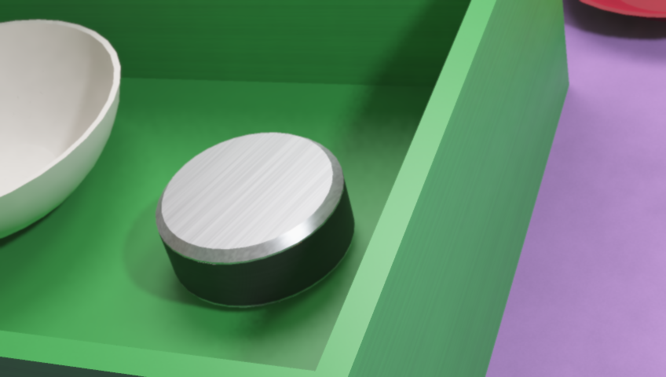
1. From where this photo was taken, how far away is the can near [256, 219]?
roughly 486 mm
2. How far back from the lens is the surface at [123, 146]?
roughly 608 mm
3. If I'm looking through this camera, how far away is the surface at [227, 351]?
roughly 479 mm
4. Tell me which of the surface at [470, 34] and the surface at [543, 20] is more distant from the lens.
the surface at [543, 20]
